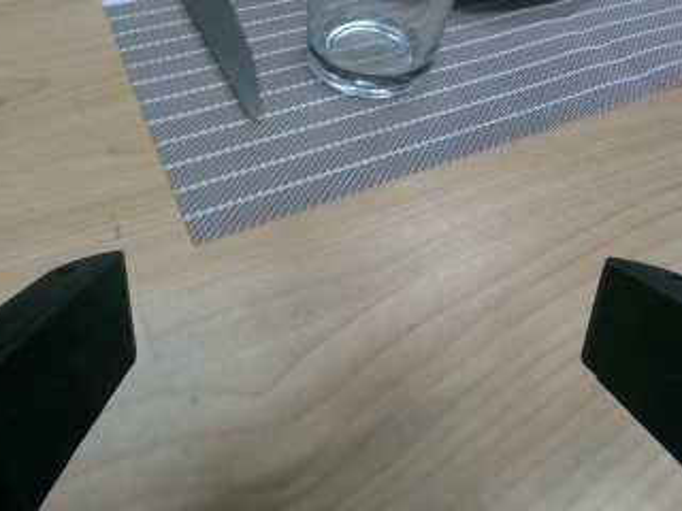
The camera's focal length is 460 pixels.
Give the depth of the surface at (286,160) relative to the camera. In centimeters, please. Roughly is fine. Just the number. 18
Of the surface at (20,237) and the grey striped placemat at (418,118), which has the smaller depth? surface at (20,237)
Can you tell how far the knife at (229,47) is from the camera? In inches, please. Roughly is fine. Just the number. 8
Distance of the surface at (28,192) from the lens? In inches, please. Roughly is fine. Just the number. 6
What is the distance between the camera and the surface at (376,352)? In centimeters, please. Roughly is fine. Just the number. 15
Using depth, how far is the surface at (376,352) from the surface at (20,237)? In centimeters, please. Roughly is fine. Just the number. 13
